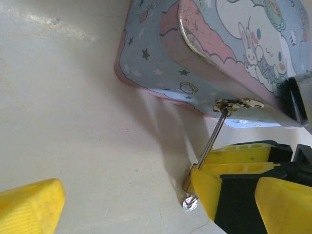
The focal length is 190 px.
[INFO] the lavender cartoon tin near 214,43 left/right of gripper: Right
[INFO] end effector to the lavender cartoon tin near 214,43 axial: 40 millimetres
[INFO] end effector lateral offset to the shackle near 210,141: 45 millimetres to the right
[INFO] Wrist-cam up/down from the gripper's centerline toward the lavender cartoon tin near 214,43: Up
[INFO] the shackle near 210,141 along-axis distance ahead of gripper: 71 millimetres
